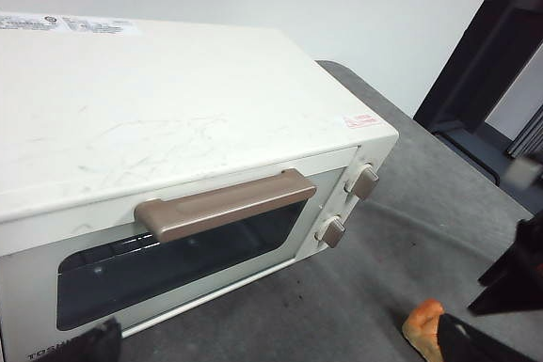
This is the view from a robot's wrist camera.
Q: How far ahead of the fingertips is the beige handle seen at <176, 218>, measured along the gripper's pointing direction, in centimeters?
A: 13.5 cm
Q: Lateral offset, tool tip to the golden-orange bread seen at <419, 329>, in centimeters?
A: Right 16.0 cm
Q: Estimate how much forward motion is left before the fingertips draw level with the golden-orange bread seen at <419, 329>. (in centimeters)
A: 32.0 cm
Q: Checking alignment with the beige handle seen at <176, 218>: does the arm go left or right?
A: Left
